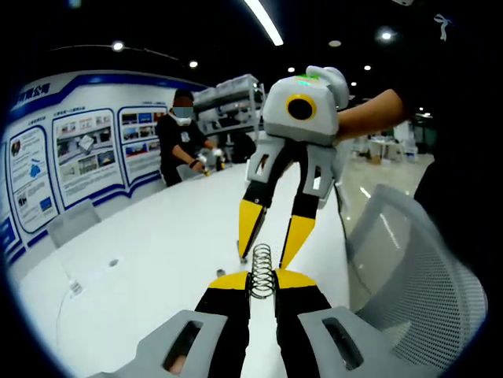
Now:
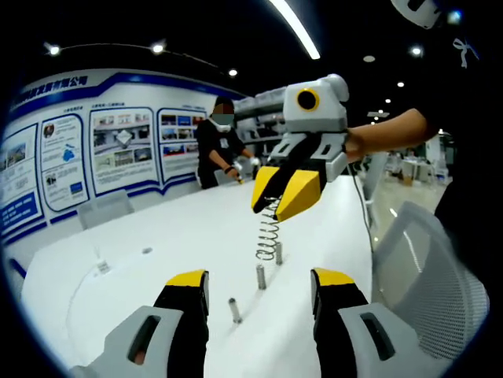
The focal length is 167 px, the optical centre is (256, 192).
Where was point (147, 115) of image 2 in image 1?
[108, 116]
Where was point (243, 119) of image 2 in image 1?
[204, 110]
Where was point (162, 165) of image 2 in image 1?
[126, 167]
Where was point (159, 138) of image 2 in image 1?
[120, 139]
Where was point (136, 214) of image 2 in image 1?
[103, 223]
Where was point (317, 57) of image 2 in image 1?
[281, 43]
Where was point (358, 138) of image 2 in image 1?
moved
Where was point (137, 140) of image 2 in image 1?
[100, 144]
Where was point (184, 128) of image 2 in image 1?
[145, 126]
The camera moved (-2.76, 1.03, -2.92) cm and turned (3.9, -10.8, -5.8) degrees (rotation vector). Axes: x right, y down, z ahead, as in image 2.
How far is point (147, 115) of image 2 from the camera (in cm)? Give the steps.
In image 1: (108, 116)
Lens distortion: too large to triangulate
Depth by eye ≈ 173.1 cm
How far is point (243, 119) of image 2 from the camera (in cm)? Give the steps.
In image 1: (204, 110)
Lens distortion: too large to triangulate
Depth by eye ≈ 320.8 cm
